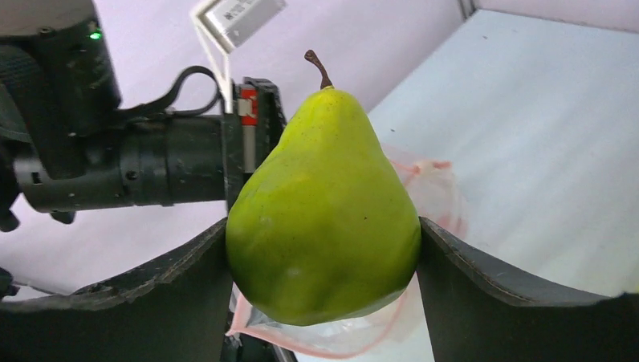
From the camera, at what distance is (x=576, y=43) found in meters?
0.551

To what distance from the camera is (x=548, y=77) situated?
542 millimetres

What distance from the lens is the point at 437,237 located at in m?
0.116

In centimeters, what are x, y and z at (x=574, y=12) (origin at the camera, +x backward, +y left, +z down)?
(-57.4, -43.4, -28.7)

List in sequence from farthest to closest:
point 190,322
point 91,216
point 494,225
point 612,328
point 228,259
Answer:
point 91,216, point 494,225, point 228,259, point 190,322, point 612,328

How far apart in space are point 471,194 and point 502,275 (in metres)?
0.455

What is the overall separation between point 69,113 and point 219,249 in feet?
0.371

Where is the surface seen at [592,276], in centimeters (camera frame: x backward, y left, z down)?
(-36.9, -30.1, 10.5)

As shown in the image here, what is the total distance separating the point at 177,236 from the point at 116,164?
0.584 metres

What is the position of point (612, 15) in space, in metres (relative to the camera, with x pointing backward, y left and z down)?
(-0.528, -0.460, -0.260)

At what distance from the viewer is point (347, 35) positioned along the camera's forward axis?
675mm

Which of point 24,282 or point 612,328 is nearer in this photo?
point 612,328

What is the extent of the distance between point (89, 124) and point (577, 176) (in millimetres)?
520

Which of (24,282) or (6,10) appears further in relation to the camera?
(24,282)

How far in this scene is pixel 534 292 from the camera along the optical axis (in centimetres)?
6.8

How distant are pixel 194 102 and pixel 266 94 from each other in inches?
17.91

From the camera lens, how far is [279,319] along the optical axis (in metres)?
0.112

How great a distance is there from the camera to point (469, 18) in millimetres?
730

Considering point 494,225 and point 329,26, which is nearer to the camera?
point 494,225

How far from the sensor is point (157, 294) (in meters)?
0.076

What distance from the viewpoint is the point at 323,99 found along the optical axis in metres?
0.128

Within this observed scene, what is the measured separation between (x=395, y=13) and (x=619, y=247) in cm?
55.5

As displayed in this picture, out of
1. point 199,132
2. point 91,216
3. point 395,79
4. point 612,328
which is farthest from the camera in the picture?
point 395,79
